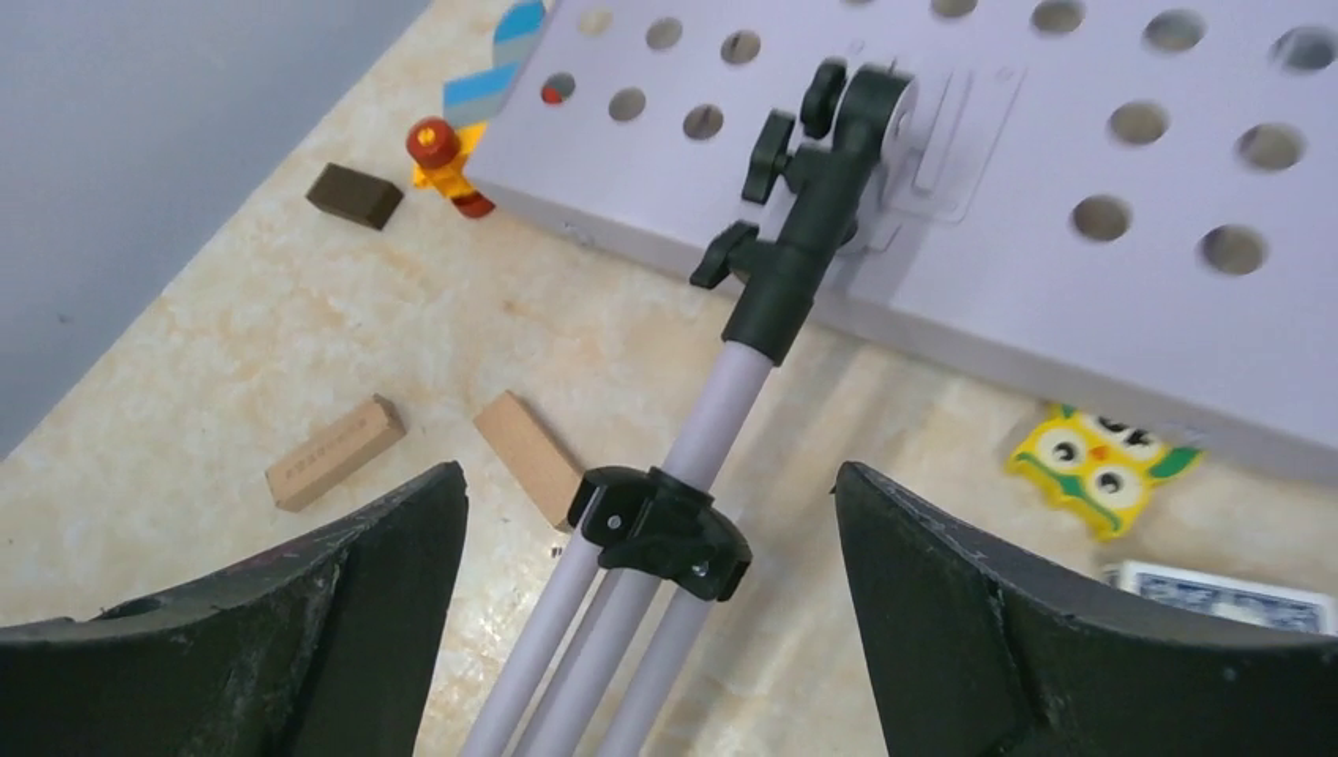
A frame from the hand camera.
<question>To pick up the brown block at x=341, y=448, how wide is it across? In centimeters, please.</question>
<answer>2.8 cm</answer>
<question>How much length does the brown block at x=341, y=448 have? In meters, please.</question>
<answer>0.079 m</answer>
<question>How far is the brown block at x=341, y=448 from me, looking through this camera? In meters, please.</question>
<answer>0.361 m</answer>
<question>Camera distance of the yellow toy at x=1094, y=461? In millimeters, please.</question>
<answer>268 mm</answer>
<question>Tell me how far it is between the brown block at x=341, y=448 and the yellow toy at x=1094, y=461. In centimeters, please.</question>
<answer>35.5 cm</answer>
